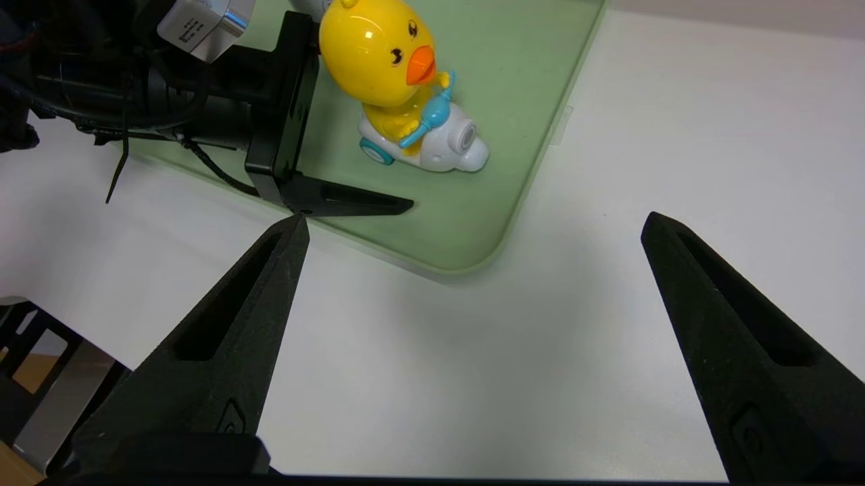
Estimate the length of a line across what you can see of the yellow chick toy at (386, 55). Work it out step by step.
True size ≈ 5.3 cm
Opposite edges: (344, 90), (424, 24)
Apparent size = √((424 - 344)² + (90 - 24)²) = 104 px
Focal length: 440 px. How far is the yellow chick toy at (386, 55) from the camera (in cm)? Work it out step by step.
Distance from the camera = focal length × true size / apparent size = 440 × 5.3 / 104 = 22.4 cm
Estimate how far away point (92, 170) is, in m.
0.387
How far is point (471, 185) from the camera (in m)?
0.287
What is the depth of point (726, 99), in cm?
26.7
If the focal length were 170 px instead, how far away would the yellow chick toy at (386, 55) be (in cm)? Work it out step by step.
Distance from the camera = focal length × true size / apparent size = 170 × 5.3 / 104 = 8.7 cm
